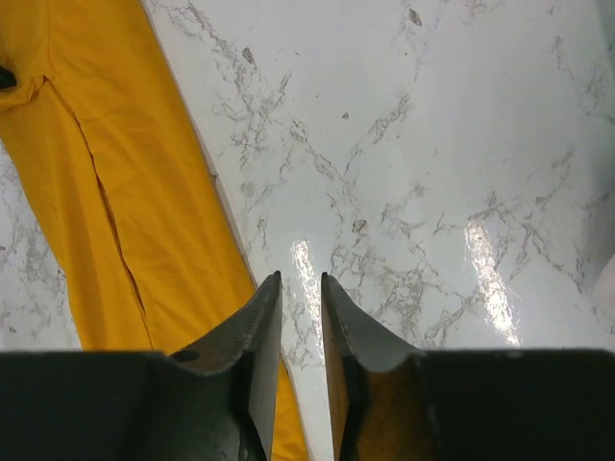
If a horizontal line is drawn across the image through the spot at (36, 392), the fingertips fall above it.
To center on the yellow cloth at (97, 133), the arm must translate left.
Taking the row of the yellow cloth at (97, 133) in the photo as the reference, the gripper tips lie below it.
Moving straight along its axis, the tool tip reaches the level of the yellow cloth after 20.8cm.
